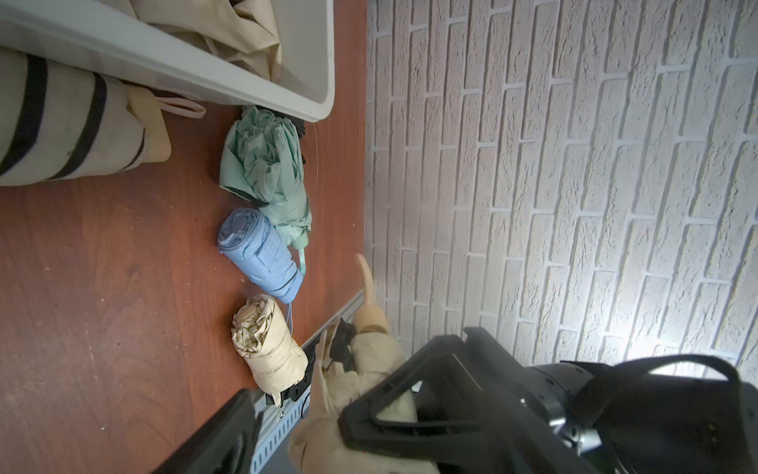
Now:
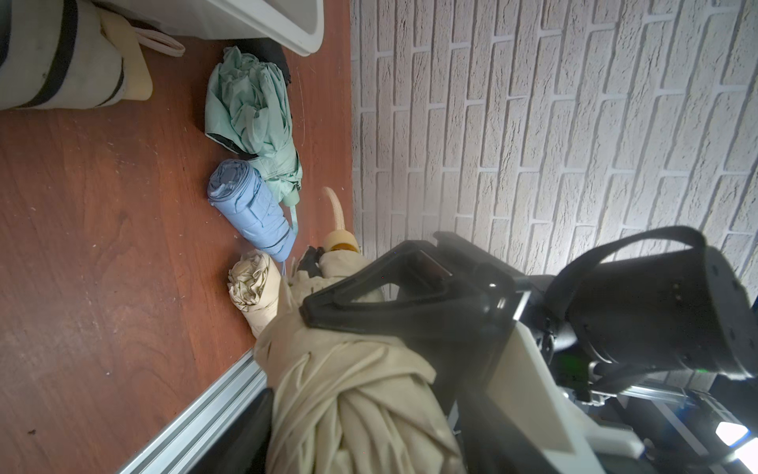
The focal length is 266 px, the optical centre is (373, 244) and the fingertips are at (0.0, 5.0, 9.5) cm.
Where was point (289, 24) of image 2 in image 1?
[301, 99]
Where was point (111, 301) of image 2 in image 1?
[113, 354]
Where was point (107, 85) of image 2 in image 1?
[128, 154]
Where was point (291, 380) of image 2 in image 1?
out of view
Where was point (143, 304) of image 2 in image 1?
[145, 355]
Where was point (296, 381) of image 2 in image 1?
out of view
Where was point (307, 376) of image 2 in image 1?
out of view
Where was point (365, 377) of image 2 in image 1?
out of view
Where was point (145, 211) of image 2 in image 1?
[156, 262]
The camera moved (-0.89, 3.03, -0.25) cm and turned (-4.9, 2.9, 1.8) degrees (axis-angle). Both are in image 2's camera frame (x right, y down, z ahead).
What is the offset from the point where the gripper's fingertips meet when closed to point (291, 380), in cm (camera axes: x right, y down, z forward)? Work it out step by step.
Same point in image 1: out of view, so can't triangulate
Depth by eye ≈ 8.7 cm
Right of the camera ≈ -2.7 cm
Down from the camera ≈ 4.2 cm
From the fingertips = (right, down, depth) - fingertips = (-2.7, 4.2, 8.7) - (0.0, 5.0, 9.5) = (-2.7, -0.8, -0.8) cm
Would closing now pinch that exact spot? maybe
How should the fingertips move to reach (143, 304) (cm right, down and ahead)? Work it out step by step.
Same point in image 1: (145, 355)
Lens distortion: small, but non-square pixels can throw off triangulation
Depth by eye ≈ 24.7 cm
Right of the camera ≈ -21.4 cm
Down from the camera ≈ 5.2 cm
From the fingertips = (right, down, depth) - fingertips = (-21.4, 5.2, 24.7) - (0.0, 5.0, 9.5) = (-21.4, 0.2, 15.2) cm
Would closing now pinch that exact spot? no
